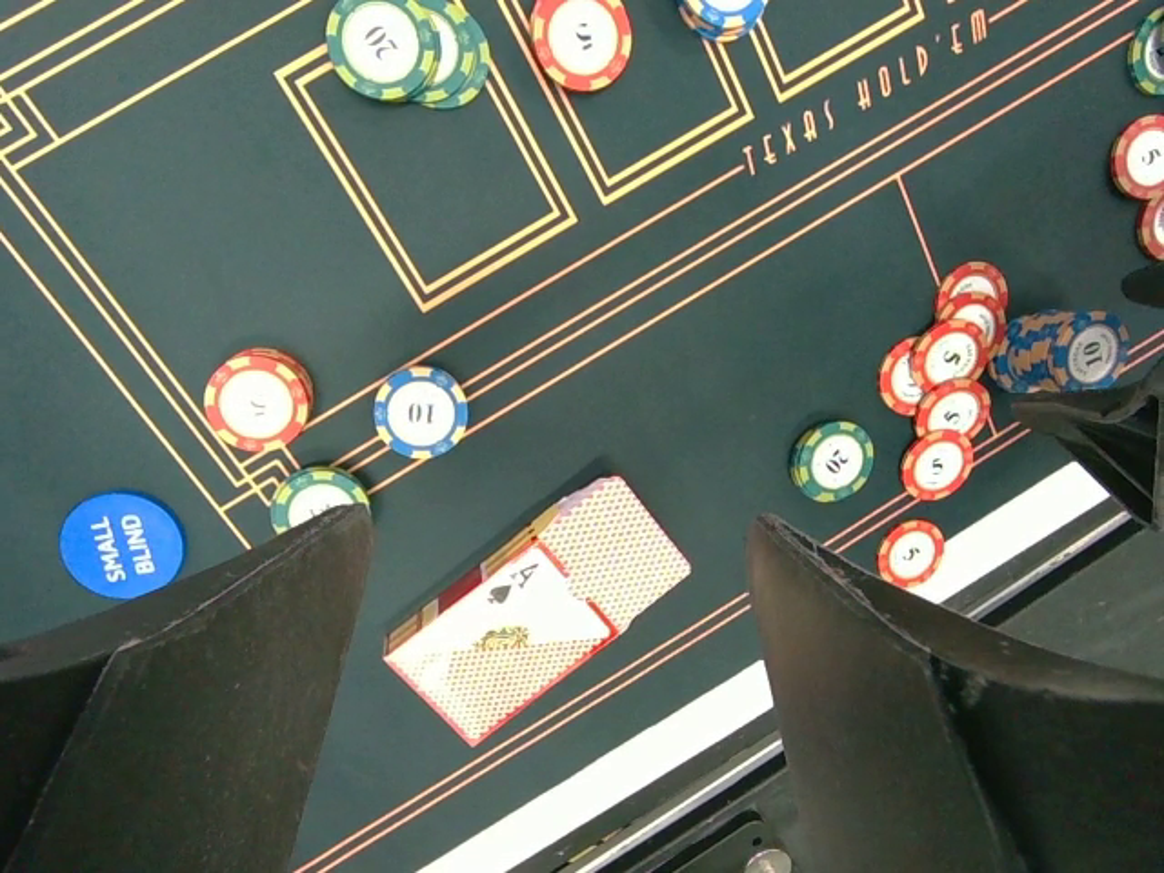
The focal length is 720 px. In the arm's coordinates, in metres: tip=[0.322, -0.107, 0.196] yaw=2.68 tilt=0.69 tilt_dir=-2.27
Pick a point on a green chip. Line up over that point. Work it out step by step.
Green chip: at (382, 40)
Spot straight below the gripper: (494, 395)
Offset right in the image: about -0.042 m
Offset up in the image: about 0.140 m
Image right, in the arm's axes = (cos(yaw), sin(yaw)) = (cos(2.68), sin(2.68)) = (-0.895, 0.445)
Image up, in the arm's axes = (-sin(yaw), cos(yaw)) = (-0.445, -0.895)
Move = offset right * image right + offset up * image up = -0.042 * (-0.895, 0.445) + 0.140 * (-0.445, -0.895) = (-0.025, -0.144) m
New position = tip + move = (0.322, -0.107) + (-0.025, -0.144) = (0.297, -0.251) m
Length of the move = sqrt((-0.025)^2 + (-0.144)^2) = 0.146 m
Lined up already (within 0.02 m)? 0.146 >= 0.02, so no
